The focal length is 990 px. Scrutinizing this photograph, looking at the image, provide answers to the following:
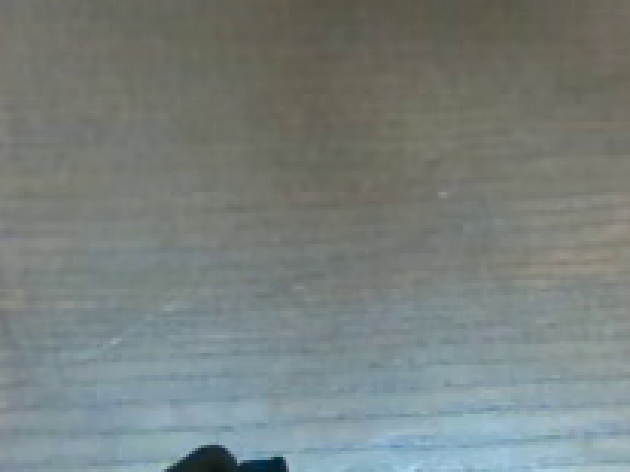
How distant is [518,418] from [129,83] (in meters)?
0.135

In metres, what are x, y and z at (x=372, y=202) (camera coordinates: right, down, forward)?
(0.016, -0.009, 0.269)

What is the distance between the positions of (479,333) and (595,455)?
0.046 meters

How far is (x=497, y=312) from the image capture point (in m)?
0.268

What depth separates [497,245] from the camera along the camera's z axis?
0.268m

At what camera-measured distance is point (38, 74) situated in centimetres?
27.3

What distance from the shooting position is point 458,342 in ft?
0.878

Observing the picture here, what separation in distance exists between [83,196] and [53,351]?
0.039 m

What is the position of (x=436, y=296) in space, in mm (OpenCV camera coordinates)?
(33, 16, 268)

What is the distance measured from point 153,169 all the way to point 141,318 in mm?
38

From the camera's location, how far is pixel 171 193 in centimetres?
27.1

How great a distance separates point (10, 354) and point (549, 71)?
0.155 meters

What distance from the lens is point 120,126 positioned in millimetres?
272

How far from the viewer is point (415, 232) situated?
0.881ft

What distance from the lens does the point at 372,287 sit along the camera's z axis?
26.9 centimetres

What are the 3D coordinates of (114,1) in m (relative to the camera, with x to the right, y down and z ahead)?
(-0.050, -0.061, 0.273)

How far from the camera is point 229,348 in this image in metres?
0.270
